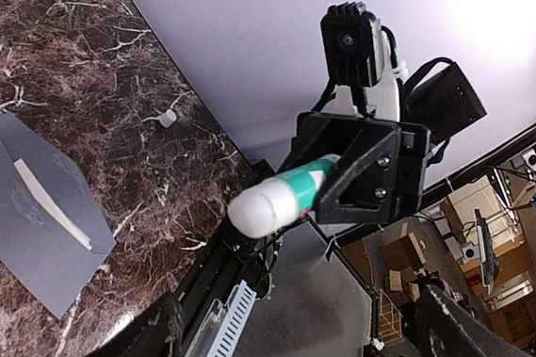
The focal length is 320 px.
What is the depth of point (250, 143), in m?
0.799
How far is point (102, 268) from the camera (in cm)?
31.6
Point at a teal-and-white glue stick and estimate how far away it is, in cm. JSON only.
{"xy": [268, 206], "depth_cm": 12.7}
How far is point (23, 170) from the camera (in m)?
0.282
